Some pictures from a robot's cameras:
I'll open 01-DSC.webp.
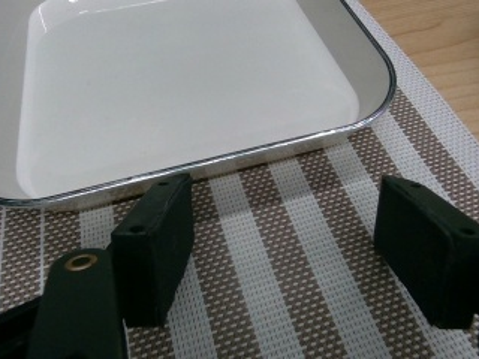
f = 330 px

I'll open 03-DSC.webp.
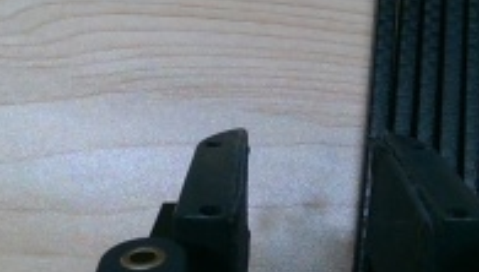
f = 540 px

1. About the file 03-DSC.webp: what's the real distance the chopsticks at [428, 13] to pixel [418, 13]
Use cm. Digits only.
0.3
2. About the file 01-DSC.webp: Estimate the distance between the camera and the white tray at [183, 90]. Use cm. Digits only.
14.1
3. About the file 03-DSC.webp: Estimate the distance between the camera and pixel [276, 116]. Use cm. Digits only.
13.5
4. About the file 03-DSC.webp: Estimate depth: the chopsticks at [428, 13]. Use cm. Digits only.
14.4
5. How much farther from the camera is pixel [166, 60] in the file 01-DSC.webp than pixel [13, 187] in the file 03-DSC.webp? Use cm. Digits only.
2.5
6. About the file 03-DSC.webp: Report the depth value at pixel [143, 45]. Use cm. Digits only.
14.7
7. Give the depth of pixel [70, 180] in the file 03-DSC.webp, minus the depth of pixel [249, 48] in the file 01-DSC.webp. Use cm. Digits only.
-2.7
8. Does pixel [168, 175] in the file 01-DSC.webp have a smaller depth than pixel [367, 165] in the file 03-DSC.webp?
yes
